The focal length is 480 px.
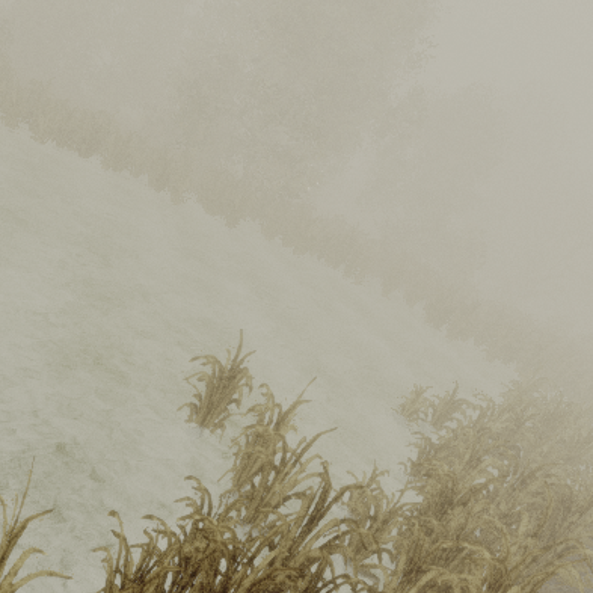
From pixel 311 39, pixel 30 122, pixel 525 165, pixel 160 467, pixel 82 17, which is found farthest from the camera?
pixel 525 165

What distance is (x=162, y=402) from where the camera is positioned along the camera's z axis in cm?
701

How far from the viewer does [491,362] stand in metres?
20.6

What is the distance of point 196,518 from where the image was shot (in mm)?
3303

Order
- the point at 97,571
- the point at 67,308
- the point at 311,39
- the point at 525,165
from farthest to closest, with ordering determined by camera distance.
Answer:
the point at 525,165
the point at 311,39
the point at 67,308
the point at 97,571

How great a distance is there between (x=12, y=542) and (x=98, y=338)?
17.8 ft

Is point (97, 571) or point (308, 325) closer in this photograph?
point (97, 571)

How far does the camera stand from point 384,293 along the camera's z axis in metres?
22.4

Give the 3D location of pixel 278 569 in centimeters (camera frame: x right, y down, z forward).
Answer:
(-12, 167, 290)

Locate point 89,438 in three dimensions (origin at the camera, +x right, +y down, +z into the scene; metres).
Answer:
(-2.54, 1.74, 5.56)

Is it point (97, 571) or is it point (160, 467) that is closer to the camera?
point (97, 571)

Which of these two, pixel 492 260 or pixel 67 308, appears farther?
pixel 492 260

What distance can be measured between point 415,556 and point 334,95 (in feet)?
65.9

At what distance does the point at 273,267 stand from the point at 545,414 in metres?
9.62

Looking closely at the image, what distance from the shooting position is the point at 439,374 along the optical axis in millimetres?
16199

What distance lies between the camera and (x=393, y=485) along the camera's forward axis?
27.5ft

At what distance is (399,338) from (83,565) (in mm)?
14730

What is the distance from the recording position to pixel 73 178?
15.6 metres

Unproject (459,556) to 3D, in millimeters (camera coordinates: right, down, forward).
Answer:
(1678, 2746, 5280)

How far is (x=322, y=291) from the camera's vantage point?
1827 cm

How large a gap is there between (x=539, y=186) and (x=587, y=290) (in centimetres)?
1065

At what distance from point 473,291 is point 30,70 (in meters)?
33.2
